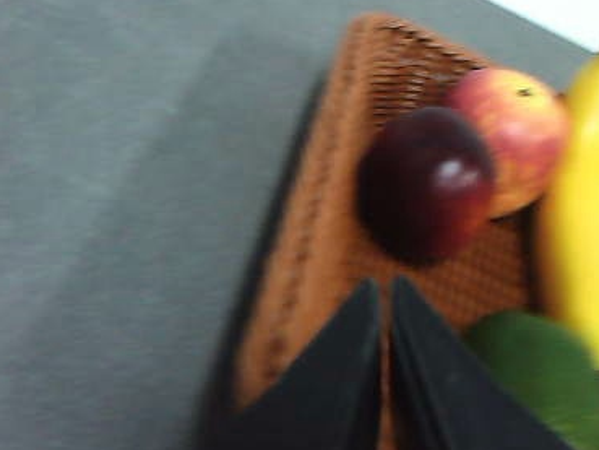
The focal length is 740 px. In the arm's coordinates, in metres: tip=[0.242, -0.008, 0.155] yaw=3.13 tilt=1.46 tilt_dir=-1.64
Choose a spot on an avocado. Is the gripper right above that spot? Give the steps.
Avocado: pixel (557, 380)
Spot straight below the gripper: below the image
Offset right in the image ~ 0.093 m
Offset up in the image ~ 0.078 m
Image right, in the arm's axes = (cos(yaw), sin(yaw)) = (cos(3.13), sin(3.13)) = (-1.000, 0.012)
Image up, in the arm's axes = (-sin(yaw), cos(yaw)) = (-0.012, -1.000)
Move = offset right * image right + offset up * image up = 0.093 * (-1.000, 0.012) + 0.078 * (-0.012, -1.000) = (-0.094, -0.077) m
New position = tip + move = (0.242, -0.008) + (-0.094, -0.077) = (0.148, -0.085) m
Length of the move = sqrt((-0.094)**2 + (-0.077)**2) = 0.122 m
Lined up (within 0.02 m)? 0.122 >= 0.02, so no
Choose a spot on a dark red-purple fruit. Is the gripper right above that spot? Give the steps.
Dark red-purple fruit: pixel (424, 182)
Spot straight below the gripper: below the image
Offset right in the image ~ 0.049 m
Offset up in the image ~ 0.167 m
Image right, in the arm's axes = (cos(yaw), sin(yaw)) = (cos(3.13), sin(3.13)) = (-1.000, 0.012)
Image up, in the arm's axes = (-sin(yaw), cos(yaw)) = (-0.012, -1.000)
Move = offset right * image right + offset up * image up = 0.049 * (-1.000, 0.012) + 0.167 * (-0.012, -1.000) = (-0.051, -0.166) m
New position = tip + move = (0.242, -0.008) + (-0.051, -0.166) = (0.191, -0.174) m
Length of the move = sqrt((-0.051)**2 + (-0.166)**2) = 0.174 m
Lined up (within 0.02 m)? 0.174 >= 0.02, so no
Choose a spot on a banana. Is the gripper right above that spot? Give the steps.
Banana: pixel (591, 203)
Spot straight below the gripper: below the image
Offset right in the image ~ 0.144 m
Offset up in the image ~ 0.211 m
Image right, in the arm's axes = (cos(yaw), sin(yaw)) = (cos(3.13), sin(3.13)) = (-1.000, 0.012)
Image up, in the arm's axes = (-sin(yaw), cos(yaw)) = (-0.012, -1.000)
Move = offset right * image right + offset up * image up = 0.144 * (-1.000, 0.012) + 0.211 * (-0.012, -1.000) = (-0.147, -0.209) m
New position = tip + move = (0.242, -0.008) + (-0.147, -0.209) = (0.095, -0.217) m
Length of the move = sqrt((-0.147)**2 + (-0.209)**2) = 0.256 m
Lined up (within 0.02 m)? 0.256 >= 0.02, so no
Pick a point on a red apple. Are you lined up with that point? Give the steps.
Red apple: pixel (513, 135)
Spot straight below the gripper: below the image
Offset right in the image ~ 0.092 m
Offset up in the image ~ 0.216 m
Image right, in the arm's axes = (cos(yaw), sin(yaw)) = (cos(3.13), sin(3.13)) = (-1.000, 0.012)
Image up, in the arm's axes = (-sin(yaw), cos(yaw)) = (-0.012, -1.000)
Move = offset right * image right + offset up * image up = 0.092 * (-1.000, 0.012) + 0.216 * (-0.012, -1.000) = (-0.095, -0.215) m
New position = tip + move = (0.242, -0.008) + (-0.095, -0.215) = (0.147, -0.223) m
Length of the move = sqrt((-0.095)**2 + (-0.215)**2) = 0.235 m
Lined up (within 0.02 m)? 0.235 >= 0.02, so no
